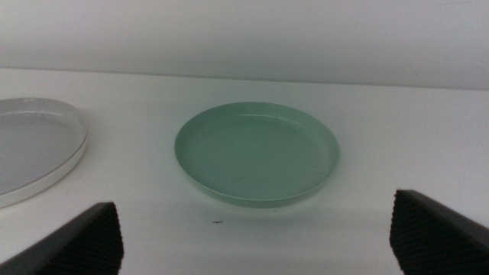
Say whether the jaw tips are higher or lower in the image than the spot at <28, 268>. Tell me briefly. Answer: In the image, the jaw tips appear higher than the spot at <28, 268>.
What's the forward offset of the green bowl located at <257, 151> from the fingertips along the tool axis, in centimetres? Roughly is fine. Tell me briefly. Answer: The green bowl located at <257, 151> is 29 centimetres ahead.
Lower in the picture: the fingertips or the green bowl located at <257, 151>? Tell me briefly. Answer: In the picture, the fingertips appear lower than the green bowl located at <257, 151>.
